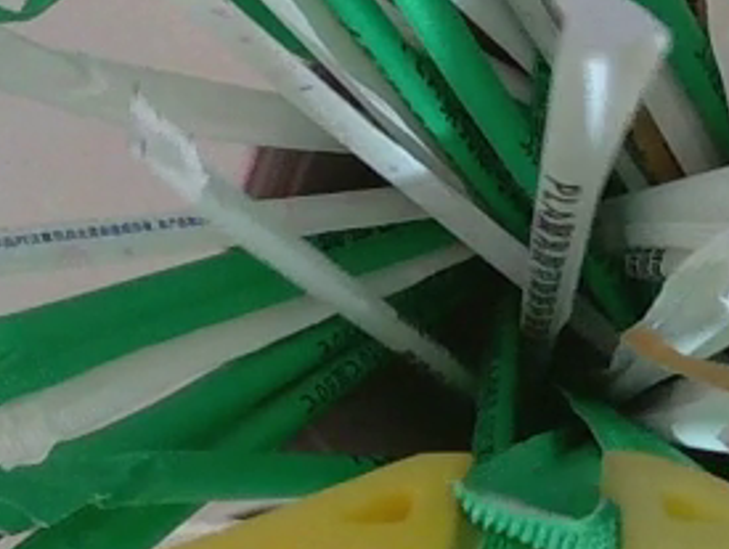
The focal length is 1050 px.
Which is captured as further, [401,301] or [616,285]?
[401,301]

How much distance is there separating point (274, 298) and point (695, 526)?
0.345 ft

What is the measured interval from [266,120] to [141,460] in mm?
56

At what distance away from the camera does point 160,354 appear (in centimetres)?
16.4

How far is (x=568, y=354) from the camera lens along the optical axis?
5.73 inches

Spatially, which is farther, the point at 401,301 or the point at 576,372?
the point at 401,301

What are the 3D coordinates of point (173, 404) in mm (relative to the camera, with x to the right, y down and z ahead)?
(-27, 18, 160)

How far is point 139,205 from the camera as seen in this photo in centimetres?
38.5

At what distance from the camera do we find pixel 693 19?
12.6 centimetres

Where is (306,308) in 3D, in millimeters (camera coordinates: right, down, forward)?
(-9, 5, 174)

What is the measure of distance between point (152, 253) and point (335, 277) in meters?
0.03

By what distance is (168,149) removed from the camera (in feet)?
0.50

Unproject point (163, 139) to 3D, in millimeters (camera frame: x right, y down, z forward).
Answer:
(-29, -20, 154)

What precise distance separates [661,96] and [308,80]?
0.05m

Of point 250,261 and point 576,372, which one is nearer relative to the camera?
point 576,372

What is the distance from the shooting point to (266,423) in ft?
0.54

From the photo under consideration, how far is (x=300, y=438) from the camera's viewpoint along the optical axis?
17.7 cm

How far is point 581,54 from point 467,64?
4.4 cm

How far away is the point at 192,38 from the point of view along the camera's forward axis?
15.06 inches

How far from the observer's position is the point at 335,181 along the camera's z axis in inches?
7.12
